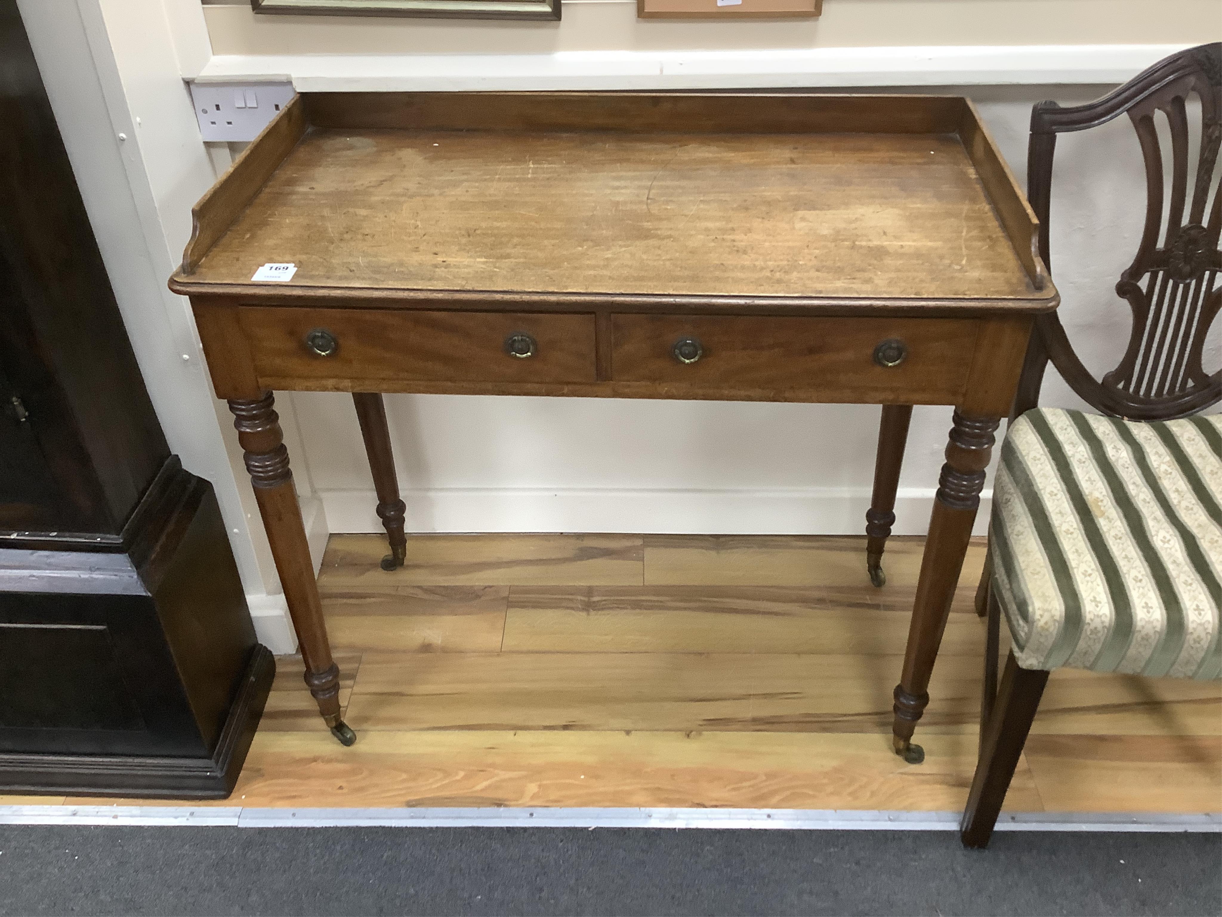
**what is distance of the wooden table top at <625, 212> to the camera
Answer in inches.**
66.6 in

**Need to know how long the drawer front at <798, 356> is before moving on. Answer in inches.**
15.8 in

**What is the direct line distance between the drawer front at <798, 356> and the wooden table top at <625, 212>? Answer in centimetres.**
28.3 cm

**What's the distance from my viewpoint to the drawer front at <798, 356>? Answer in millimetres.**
1592 mm

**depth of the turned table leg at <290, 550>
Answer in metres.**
1.830 m

